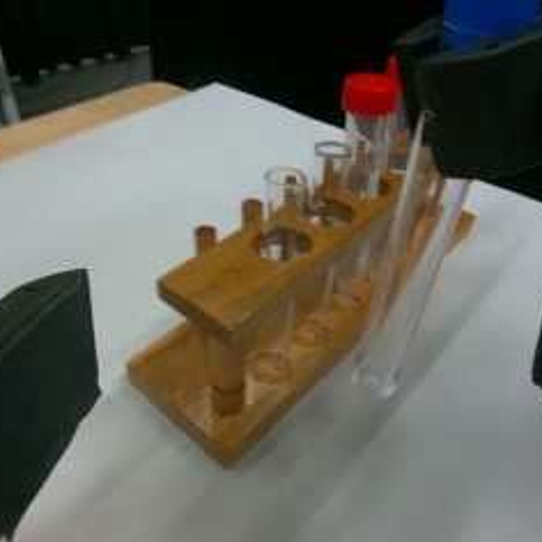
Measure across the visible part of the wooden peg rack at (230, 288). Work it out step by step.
Actual span ≈ 14.8 cm
Edges: (157, 404), (390, 172)
Span in pixels = √((390 − 157)² + (404 − 172)²) = 329 px
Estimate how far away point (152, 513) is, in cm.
19.4
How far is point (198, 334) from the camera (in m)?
0.245
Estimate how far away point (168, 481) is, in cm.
20.4
